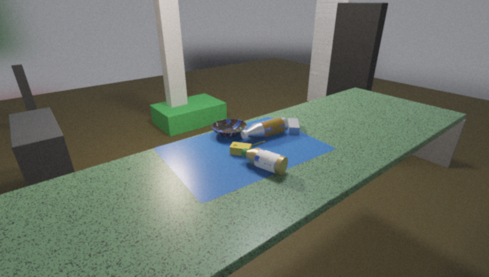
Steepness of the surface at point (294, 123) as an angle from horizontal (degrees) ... 0
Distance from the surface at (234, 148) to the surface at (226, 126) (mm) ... 217
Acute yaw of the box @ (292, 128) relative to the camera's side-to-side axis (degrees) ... 85
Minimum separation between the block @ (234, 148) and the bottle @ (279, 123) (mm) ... 48
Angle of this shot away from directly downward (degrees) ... 64
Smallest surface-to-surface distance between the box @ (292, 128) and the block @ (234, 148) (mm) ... 201
